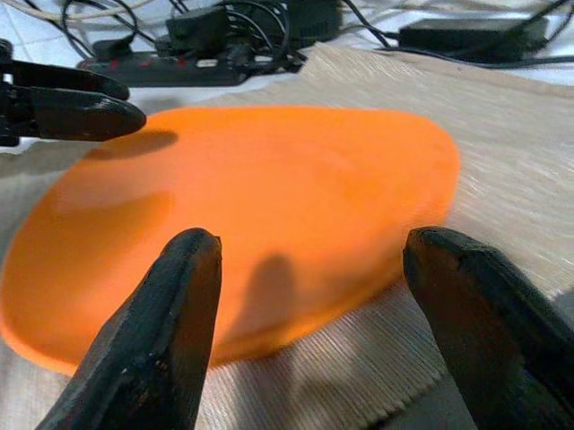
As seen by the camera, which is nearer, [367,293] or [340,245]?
[367,293]

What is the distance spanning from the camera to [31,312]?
0.143 meters

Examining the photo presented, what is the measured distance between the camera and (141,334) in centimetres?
5.9

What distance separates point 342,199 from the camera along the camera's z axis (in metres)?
0.183

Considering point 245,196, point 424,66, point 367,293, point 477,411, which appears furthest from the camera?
point 424,66

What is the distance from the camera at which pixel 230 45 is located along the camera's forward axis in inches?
17.12

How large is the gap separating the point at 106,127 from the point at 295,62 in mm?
271

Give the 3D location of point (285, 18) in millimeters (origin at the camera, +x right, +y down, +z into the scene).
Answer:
(-2, -219, 406)

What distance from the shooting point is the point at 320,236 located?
16.1cm

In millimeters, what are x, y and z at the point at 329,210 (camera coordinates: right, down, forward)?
(21, 0, 177)

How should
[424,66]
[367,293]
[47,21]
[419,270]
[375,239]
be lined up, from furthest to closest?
[47,21] → [424,66] → [375,239] → [367,293] → [419,270]

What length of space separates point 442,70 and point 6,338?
369 mm

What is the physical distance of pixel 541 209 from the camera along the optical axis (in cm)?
15.8

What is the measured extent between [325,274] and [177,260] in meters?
0.076

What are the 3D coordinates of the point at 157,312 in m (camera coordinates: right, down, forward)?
(-0.023, 0.018, 0.063)

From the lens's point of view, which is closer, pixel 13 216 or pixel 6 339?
pixel 6 339

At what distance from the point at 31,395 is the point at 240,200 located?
4.65 inches

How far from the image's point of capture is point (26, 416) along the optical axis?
0.109 meters

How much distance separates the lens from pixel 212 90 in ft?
1.360

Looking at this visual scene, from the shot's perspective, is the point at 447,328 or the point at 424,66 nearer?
the point at 447,328

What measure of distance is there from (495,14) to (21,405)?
19.23 inches

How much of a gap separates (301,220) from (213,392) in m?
0.088

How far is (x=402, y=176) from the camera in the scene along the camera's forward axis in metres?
0.188
